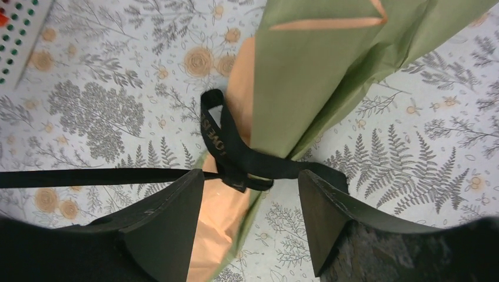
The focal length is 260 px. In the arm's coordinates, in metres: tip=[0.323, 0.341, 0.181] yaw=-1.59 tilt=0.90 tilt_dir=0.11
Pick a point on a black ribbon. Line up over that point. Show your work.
Black ribbon: at (243, 164)
Going straight down, the gripper lands at: (269, 163)
Offset right in the image ≈ -0.024 m
Offset up in the image ≈ 0.001 m
Image right, in the arm's axes = (cos(yaw), sin(yaw)) = (cos(-1.59), sin(-1.59)) = (-0.019, -1.000)
Image up, in the arm's axes = (-sin(yaw), cos(yaw)) = (1.000, -0.019)
Move = offset right × image right + offset up × image up = -0.024 × (-0.019, -1.000) + 0.001 × (1.000, -0.019) = (0.001, 0.024) m
Goal = tip + move = (0.323, 0.341) + (0.001, 0.024) = (0.324, 0.365) m
Distance to move = √(0.001² + 0.024²) = 0.024 m
Lined up to begin with (within 0.02 m)? 0.024 ≥ 0.02, so no
